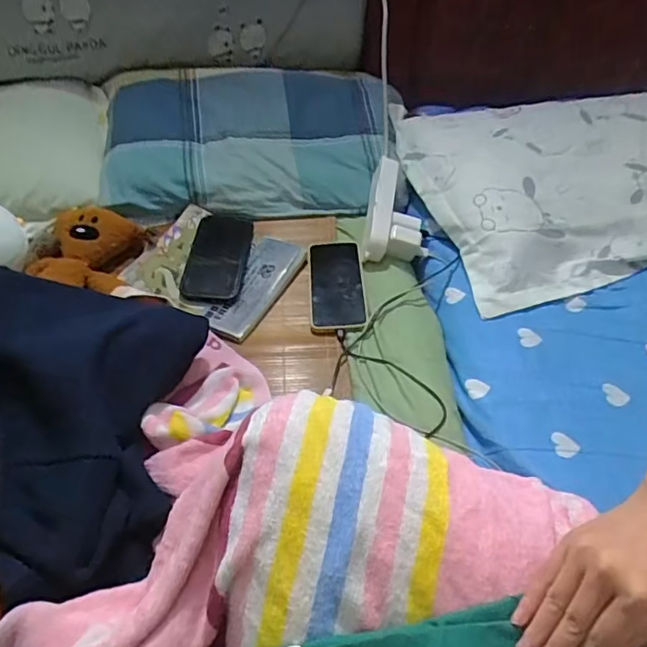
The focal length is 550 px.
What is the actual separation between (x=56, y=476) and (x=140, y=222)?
1.543 ft

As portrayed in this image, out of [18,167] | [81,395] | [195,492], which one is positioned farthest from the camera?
[18,167]

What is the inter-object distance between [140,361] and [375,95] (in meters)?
0.663

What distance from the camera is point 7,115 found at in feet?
2.953

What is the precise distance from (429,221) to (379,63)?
35.3cm

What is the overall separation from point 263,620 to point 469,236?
586 mm

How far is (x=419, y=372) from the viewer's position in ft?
2.223

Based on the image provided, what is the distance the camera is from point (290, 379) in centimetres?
69.0

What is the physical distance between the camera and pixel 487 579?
0.393 meters

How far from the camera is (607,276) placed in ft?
2.615

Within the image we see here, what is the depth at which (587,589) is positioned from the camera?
0.344 metres

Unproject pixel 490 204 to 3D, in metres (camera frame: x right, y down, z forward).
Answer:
(0.242, -0.173, 0.795)

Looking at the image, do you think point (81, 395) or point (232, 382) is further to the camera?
point (232, 382)

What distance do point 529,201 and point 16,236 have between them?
0.721 metres

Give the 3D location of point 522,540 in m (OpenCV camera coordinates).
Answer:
(0.148, 0.162, 0.409)

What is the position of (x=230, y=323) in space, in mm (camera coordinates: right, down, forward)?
(-123, -1, 730)

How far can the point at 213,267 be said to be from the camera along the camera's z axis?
779 mm

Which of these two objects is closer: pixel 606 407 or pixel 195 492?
pixel 195 492

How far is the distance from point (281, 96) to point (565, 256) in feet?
1.763

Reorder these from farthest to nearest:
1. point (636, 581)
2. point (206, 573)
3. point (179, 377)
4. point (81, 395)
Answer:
point (179, 377) → point (81, 395) → point (206, 573) → point (636, 581)

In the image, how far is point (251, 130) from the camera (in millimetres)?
911

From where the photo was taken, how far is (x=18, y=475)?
49.5 centimetres

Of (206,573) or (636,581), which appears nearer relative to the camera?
(636,581)
